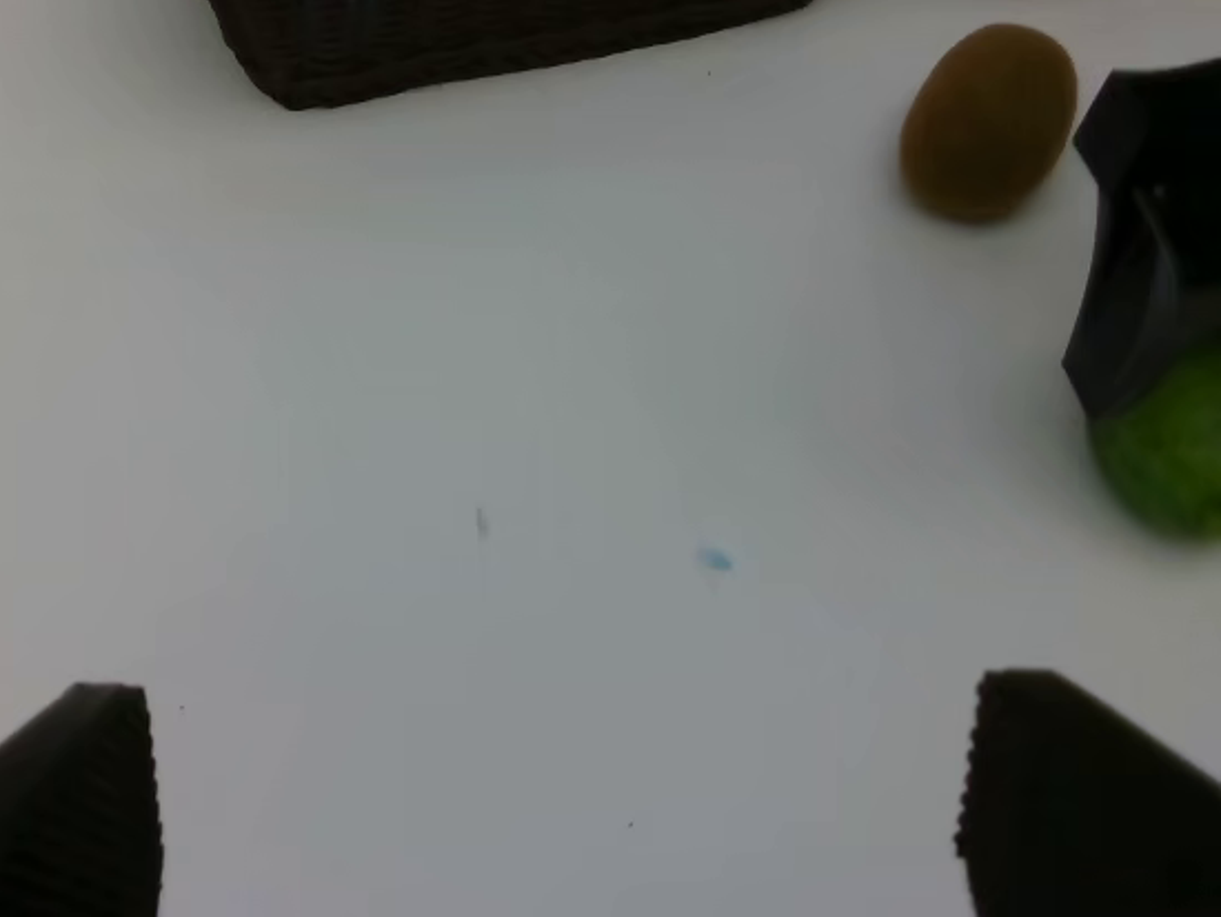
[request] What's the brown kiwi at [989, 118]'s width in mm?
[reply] 54 mm.
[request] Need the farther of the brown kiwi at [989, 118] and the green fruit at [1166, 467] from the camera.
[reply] The brown kiwi.
